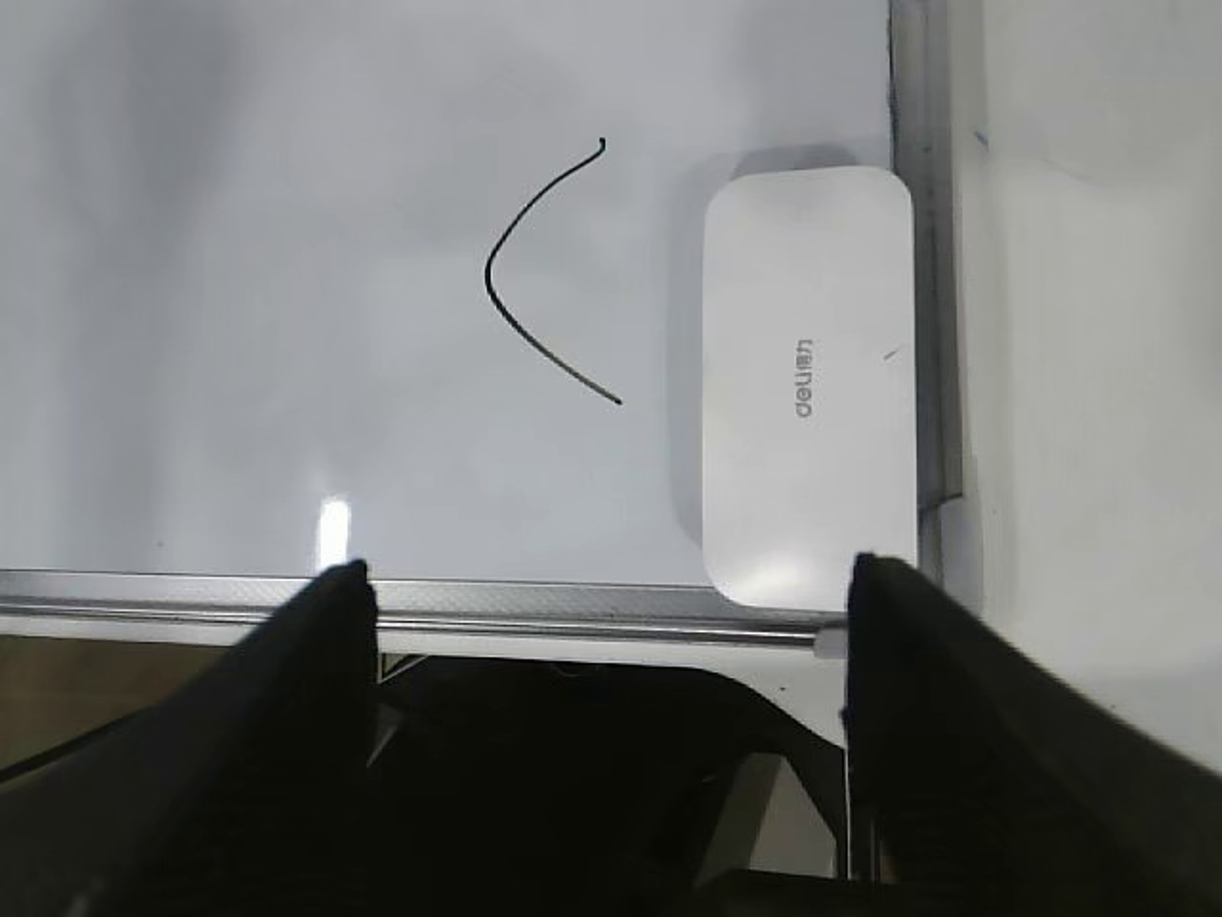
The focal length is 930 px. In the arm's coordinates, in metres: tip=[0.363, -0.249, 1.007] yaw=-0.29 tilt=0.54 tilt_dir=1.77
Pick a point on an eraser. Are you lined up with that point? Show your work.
Eraser: pixel (806, 381)
Where the gripper would land: (740, 535)
Error right in the picture ≈ 0.019 m
Error up in the picture ≈ 0.044 m
Picture right, in the arm's axes = (cos(yaw), sin(yaw)) = (cos(-0.29), sin(-0.29)) = (0.958, -0.286)
Picture up, in the arm's axes = (-sin(yaw), cos(yaw)) = (0.286, 0.958)
Move = error right × picture right + error up × picture up = 0.019 × (0.958, -0.286) + 0.044 × (0.286, 0.958) = (0.031, 0.037) m
Goal = tip + move = (0.363, -0.249) + (0.031, 0.037) = (0.394, -0.212) m
Length of the move = √(0.031² + 0.037²) = 0.048 m
Lined up (within 0.02 m)? 0.048 ≥ 0.02, so no
